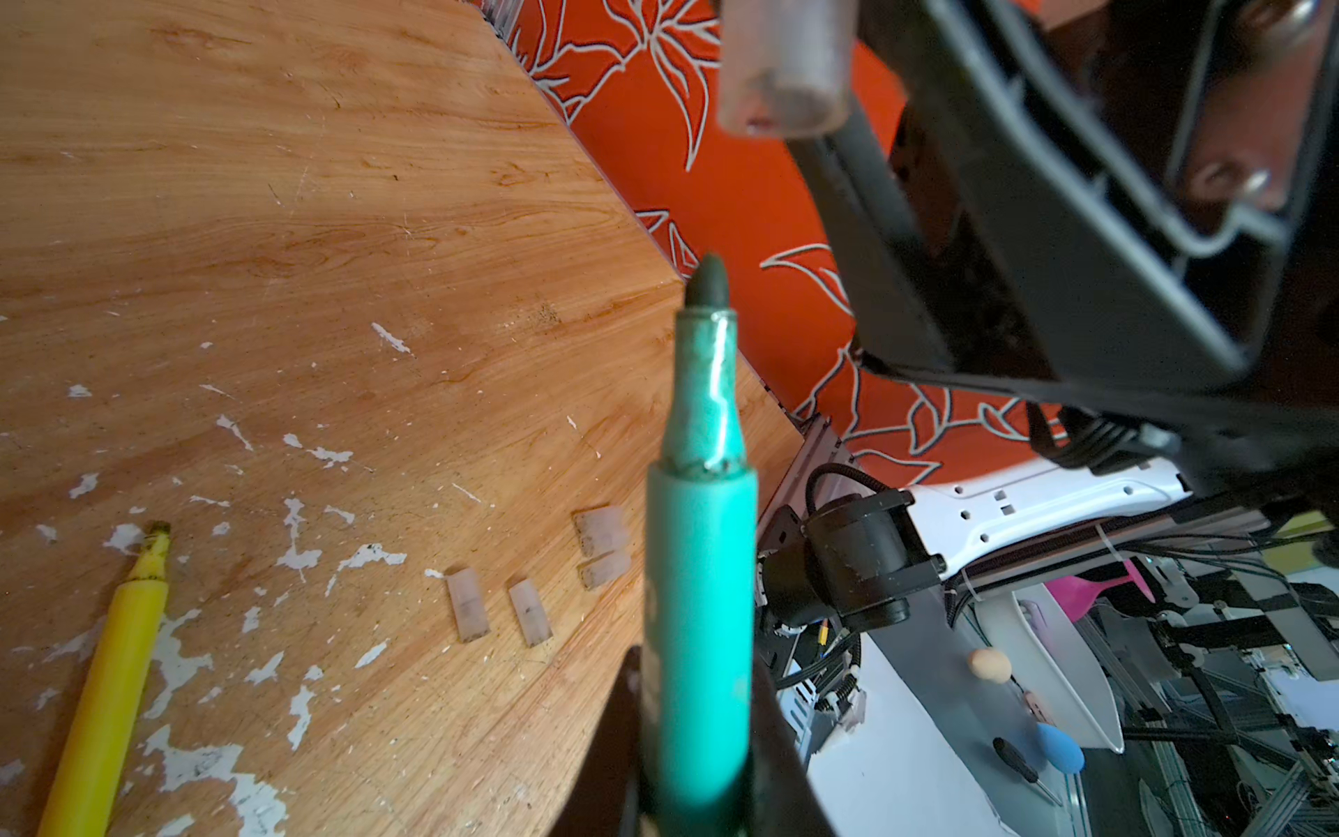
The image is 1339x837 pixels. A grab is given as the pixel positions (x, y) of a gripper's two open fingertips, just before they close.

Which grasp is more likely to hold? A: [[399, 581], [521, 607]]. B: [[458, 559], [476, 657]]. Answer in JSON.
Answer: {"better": "B", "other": "blocked"}

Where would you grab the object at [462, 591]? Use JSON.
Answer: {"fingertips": [[464, 552], [469, 668]]}

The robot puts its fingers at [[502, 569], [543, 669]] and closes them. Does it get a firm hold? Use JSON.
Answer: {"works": true}

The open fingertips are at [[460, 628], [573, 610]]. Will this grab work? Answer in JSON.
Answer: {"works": false, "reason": "blocked"}

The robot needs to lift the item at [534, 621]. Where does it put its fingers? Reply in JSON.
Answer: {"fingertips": [[507, 555], [547, 681]]}

